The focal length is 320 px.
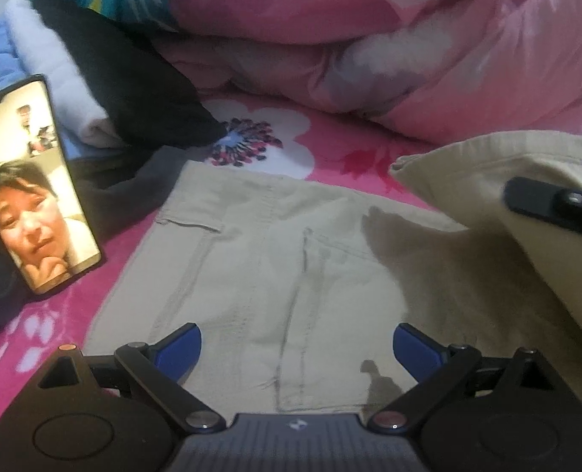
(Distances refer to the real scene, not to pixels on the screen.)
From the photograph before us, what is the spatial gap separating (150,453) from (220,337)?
11.8 centimetres

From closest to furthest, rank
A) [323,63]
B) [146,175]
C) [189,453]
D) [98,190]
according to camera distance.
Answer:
[189,453], [98,190], [146,175], [323,63]

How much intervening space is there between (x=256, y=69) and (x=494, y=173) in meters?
0.390

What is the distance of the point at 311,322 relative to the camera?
18.0 cm

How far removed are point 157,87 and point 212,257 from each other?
0.704 feet

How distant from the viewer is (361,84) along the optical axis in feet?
1.138

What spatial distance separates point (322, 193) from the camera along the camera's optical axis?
26.3 centimetres

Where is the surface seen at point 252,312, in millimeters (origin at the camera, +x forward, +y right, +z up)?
(176, -22, -44)

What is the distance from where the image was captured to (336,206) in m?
0.258

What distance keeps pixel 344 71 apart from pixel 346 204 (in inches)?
7.68

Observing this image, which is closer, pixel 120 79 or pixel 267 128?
pixel 120 79

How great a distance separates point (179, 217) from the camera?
21.7 centimetres

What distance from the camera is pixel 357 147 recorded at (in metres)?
0.391

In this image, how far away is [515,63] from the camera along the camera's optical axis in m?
0.234

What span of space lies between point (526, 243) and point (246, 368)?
15.8 cm

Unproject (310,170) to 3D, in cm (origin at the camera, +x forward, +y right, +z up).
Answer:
(34.0, 2.1, 7.2)

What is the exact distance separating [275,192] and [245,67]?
0.957 feet

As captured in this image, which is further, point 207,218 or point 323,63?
point 323,63

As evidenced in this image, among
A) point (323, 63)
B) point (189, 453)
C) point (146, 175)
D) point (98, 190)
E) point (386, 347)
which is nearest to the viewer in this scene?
point (189, 453)

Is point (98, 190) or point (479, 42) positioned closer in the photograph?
point (98, 190)

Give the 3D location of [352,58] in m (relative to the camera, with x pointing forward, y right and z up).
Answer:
(0.332, 0.072, 0.213)

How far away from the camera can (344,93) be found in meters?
0.374

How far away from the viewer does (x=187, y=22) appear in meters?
0.356
